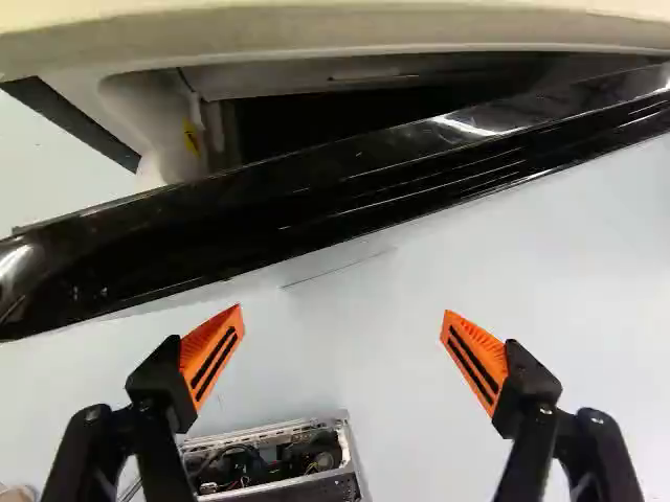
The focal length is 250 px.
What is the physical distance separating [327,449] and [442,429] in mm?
434

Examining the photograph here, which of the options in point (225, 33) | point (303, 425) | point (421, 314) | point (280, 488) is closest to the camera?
point (225, 33)

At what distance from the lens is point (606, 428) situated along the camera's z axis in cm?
9.2

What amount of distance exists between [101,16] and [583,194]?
4.999 feet

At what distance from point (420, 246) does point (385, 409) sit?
1.959 feet

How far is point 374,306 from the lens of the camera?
895 mm

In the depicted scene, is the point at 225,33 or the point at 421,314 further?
the point at 421,314

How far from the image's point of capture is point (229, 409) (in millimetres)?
789

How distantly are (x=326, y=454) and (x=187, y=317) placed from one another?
22.92 inches

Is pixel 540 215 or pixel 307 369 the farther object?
pixel 540 215

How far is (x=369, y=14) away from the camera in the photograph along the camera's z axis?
11.7 centimetres

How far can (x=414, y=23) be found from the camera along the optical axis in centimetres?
12.2

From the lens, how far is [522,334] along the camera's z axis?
98.2 centimetres

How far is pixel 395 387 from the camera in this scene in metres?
0.877

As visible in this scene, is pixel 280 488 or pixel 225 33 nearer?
pixel 225 33

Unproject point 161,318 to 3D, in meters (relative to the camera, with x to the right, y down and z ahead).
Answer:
(-0.561, 0.175, 0.764)

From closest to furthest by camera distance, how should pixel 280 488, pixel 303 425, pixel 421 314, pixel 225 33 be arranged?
pixel 225 33, pixel 280 488, pixel 303 425, pixel 421 314

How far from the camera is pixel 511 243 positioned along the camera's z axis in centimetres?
100.7

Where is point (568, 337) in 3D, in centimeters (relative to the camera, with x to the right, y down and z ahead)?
(91.9, 31.0, 100.6)

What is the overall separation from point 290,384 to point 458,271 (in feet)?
2.403

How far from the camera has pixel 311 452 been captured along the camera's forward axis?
73.0 centimetres

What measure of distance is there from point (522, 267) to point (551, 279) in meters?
0.139

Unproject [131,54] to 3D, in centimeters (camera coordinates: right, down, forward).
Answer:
(-9.9, -9.7, 11.2)
